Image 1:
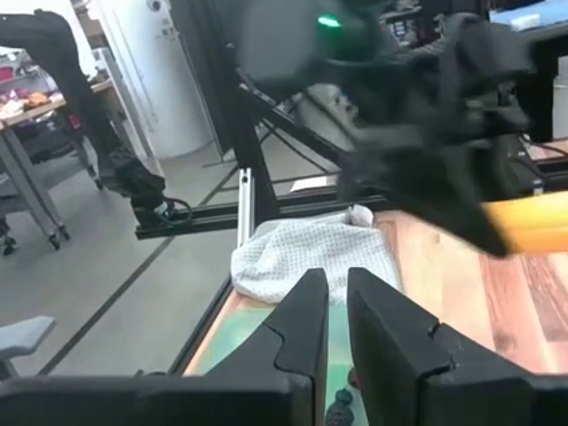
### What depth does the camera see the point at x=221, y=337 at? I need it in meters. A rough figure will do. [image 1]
~0.5m

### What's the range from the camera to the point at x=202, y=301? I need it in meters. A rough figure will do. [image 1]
~2.2m

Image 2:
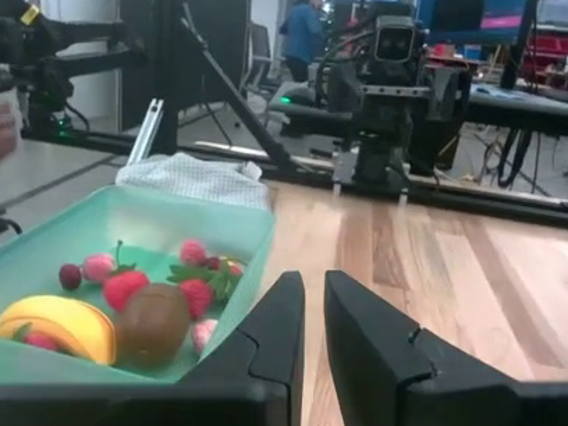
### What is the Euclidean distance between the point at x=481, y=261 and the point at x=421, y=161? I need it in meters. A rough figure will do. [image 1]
~0.3m

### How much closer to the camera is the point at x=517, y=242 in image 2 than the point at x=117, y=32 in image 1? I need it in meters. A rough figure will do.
3.3m

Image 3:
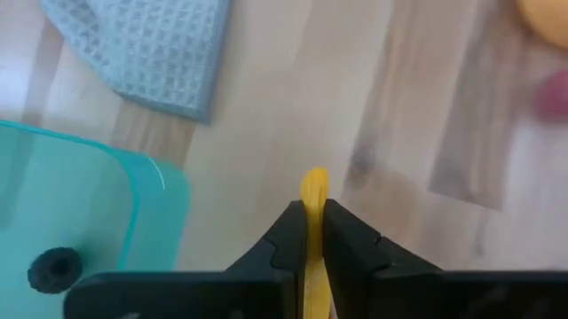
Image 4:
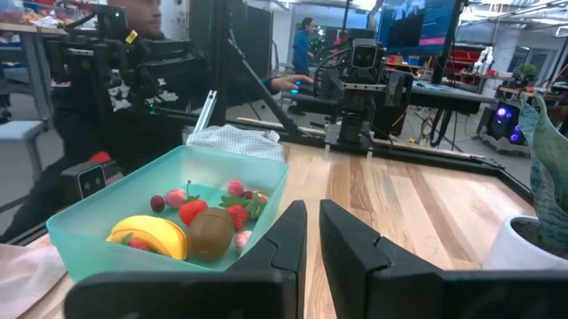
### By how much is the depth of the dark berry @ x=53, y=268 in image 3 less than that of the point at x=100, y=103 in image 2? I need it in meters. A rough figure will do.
3.8m

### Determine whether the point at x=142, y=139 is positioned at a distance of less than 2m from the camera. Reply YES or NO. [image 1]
NO

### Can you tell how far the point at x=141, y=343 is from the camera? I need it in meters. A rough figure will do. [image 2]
~0.3m

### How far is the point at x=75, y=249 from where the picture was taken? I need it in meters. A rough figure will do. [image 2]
~0.4m

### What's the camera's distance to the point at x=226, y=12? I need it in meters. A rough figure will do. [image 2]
~4.3m

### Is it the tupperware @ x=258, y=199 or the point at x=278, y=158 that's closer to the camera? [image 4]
The tupperware @ x=258, y=199

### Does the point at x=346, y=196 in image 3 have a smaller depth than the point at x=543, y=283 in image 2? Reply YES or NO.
YES

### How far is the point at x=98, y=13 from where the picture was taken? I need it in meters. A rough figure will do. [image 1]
~3.9m

